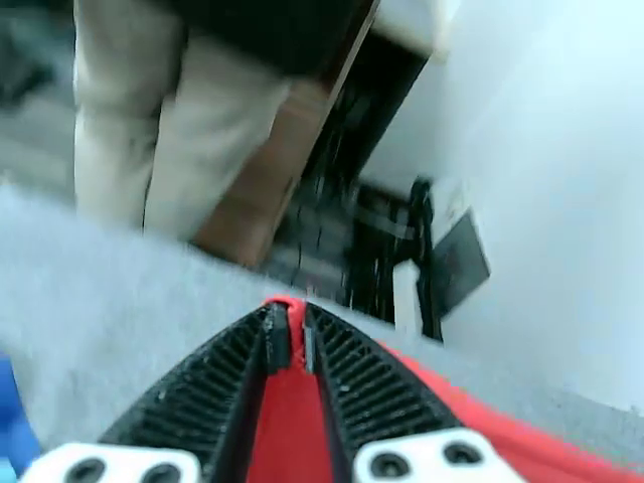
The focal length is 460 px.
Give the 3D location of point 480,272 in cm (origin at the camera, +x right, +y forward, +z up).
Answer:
(43.0, 115.9, -9.2)

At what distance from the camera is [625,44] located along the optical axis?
831 millimetres

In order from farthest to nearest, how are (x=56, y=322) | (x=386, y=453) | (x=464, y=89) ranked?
(x=464, y=89), (x=56, y=322), (x=386, y=453)

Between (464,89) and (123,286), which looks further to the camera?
(464,89)

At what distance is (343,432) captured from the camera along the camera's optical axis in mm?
83

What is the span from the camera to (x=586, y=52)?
2.997 feet

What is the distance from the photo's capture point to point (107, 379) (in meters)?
0.410

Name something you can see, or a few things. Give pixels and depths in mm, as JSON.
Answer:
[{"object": "white wall", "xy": [543, 151], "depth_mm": 993}]

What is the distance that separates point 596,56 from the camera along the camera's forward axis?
35.06 inches

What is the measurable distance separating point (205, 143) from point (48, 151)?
77.0cm

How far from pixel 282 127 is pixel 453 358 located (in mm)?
628

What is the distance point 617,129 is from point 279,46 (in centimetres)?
64.4

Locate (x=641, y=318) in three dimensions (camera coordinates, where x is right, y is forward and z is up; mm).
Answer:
(545, 754, -136)

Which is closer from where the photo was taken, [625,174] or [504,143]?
[625,174]

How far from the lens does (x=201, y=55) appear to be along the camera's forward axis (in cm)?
64.0

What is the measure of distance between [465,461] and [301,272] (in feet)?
4.368

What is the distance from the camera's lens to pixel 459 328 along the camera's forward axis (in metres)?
1.206

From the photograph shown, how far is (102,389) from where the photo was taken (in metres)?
0.402
